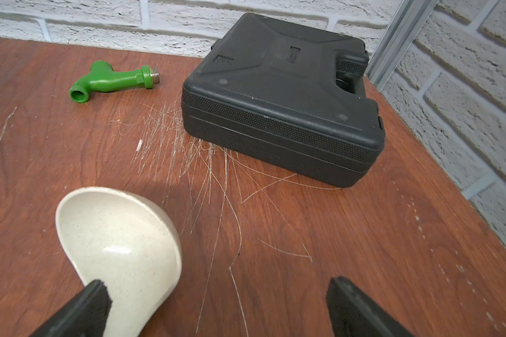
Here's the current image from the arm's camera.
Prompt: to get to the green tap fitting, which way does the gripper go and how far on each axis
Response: left by 14.4cm, up by 4.5cm, forward by 22.9cm

